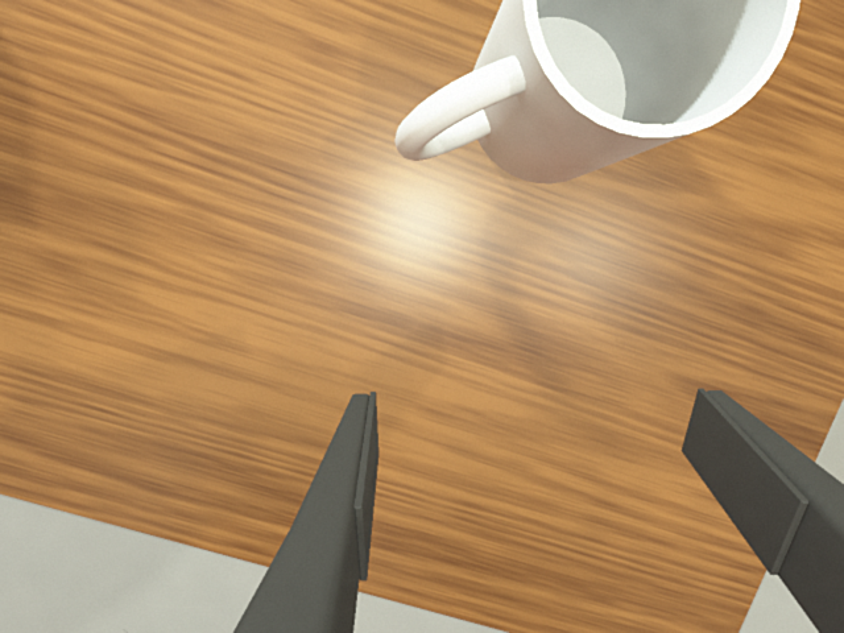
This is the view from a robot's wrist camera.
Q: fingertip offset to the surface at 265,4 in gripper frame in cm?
8.7 left, 9.9 up and 14.4 forward
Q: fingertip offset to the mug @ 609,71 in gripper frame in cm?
5.4 right, 7.4 up and 13.8 forward
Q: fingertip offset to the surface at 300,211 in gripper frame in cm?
7.6 left, 2.0 up and 12.0 forward
